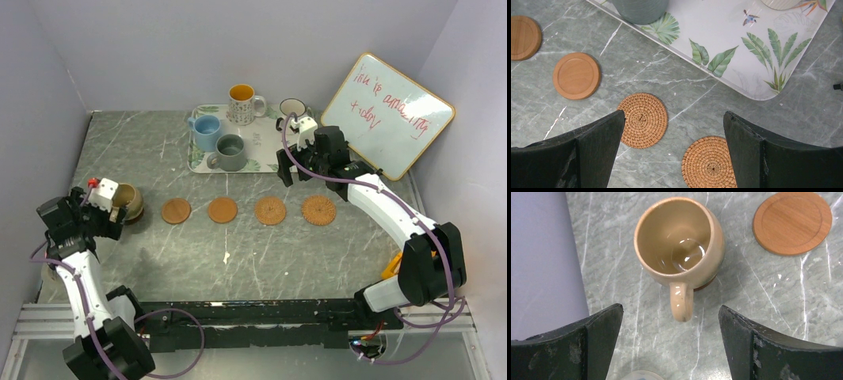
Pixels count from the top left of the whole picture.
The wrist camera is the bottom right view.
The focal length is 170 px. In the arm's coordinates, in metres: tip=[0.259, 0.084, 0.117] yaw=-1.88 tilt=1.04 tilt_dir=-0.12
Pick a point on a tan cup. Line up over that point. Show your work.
Tan cup: at (679, 239)
Spot straight below the gripper: (678, 307)
Gap right in the image ≈ -0.018 m
Gap up in the image ≈ 0.100 m
Image right, in the arm's axes = (cos(yaw), sin(yaw)) = (cos(-1.88), sin(-1.88)) = (-0.304, -0.953)
Image up, in the arm's axes = (-sin(yaw), cos(yaw)) = (0.953, -0.304)
Move = gap right * image right + gap up * image up = -0.018 * (-0.304, -0.953) + 0.100 * (0.953, -0.304) = (0.101, -0.013) m
Target = tip + move = (0.259, 0.084) + (0.101, -0.013) = (0.360, 0.071) m
Distance to move = sqrt(0.101^2 + (-0.013)^2) = 0.102 m
Lined up before moving (within 0.02 m)? 0.102 >= 0.02, so no
